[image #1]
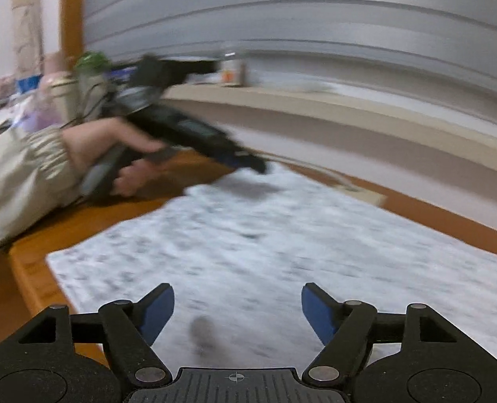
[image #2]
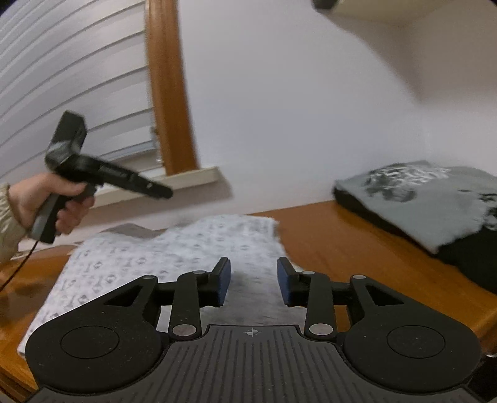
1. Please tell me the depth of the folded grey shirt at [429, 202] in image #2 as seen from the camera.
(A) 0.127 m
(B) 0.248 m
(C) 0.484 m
(B)
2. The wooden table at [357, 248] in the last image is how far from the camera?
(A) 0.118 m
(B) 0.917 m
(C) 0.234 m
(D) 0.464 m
(C)
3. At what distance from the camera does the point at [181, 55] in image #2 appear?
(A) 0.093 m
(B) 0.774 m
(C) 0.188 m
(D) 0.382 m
(D)
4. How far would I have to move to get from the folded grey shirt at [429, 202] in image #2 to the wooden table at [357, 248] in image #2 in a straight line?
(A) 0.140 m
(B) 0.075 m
(A)
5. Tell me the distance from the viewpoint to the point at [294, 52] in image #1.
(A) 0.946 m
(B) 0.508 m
(B)
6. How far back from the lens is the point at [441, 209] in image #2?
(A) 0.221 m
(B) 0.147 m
(A)
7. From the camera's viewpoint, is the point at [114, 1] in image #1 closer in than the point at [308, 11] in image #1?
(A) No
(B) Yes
(A)
